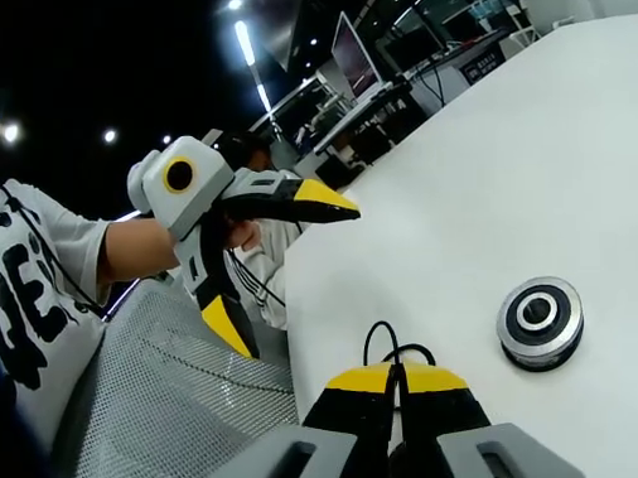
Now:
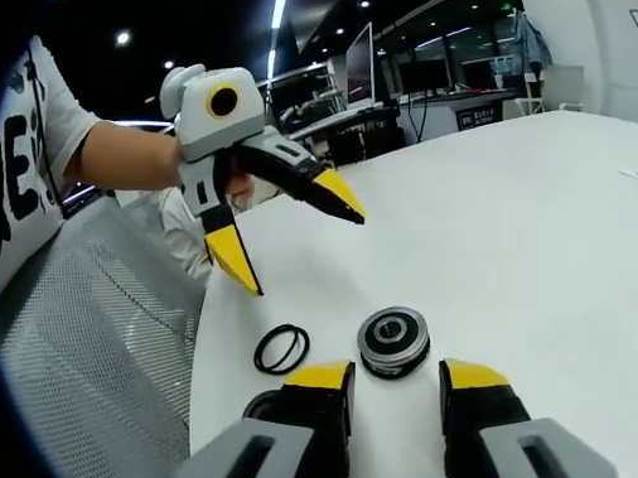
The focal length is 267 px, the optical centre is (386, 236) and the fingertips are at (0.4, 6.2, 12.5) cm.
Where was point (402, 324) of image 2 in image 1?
[551, 301]
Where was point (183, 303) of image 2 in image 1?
[269, 357]
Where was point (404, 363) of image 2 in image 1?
[563, 347]
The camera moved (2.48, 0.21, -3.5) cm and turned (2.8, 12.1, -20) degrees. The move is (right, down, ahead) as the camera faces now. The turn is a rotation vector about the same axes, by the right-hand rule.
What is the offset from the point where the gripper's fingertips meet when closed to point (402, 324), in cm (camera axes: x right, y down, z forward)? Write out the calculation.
Same point in image 1: (551, 301)
Lens distortion: too large to triangulate
Estimated depth: about 14.6 cm
Right of the camera: about 0.9 cm
Down from the camera: about 5.0 cm
Offset = (right, down, depth) - fingertips = (0.9, 5.0, 14.6) - (0.4, 6.2, 12.5) = (0.5, -1.2, 2.1) cm
Between the fingers? no
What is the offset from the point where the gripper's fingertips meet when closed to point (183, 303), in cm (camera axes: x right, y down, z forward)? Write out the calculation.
Same point in image 1: (269, 357)
Lens distortion: too large to triangulate
Estimated depth: about 23.5 cm
Right of the camera: about -23.5 cm
Down from the camera: about 7.8 cm
Offset = (right, down, depth) - fingertips = (-23.5, 7.8, 23.5) - (0.4, 6.2, 12.5) = (-23.9, 1.6, 11.0) cm
Between the fingers? no
